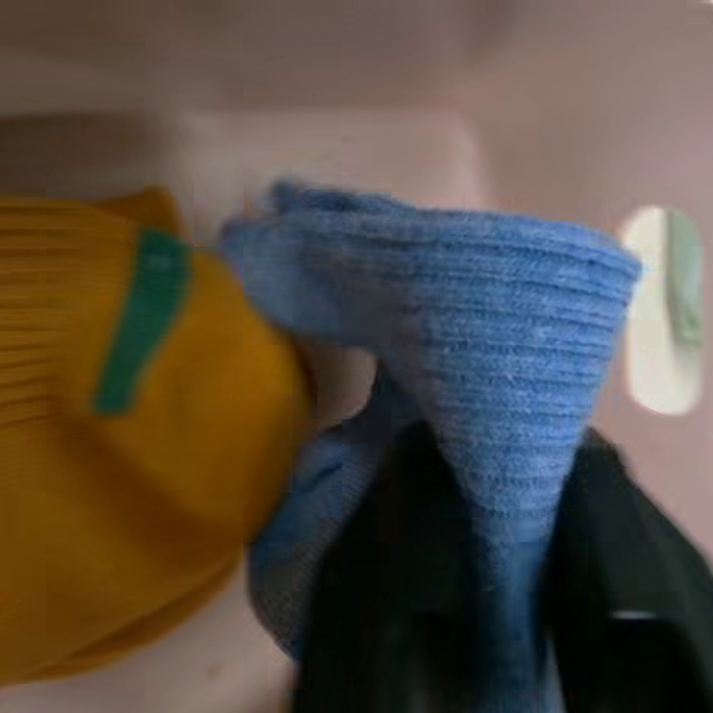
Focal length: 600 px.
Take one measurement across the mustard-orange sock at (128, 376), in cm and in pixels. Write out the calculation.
Actual size ≈ 10.0 cm
Edges: (128, 197), (128, 652)
Size in pixels = 652 − 197 = 455 px
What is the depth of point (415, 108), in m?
0.18
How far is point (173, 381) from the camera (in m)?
0.11
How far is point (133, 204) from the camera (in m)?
0.13
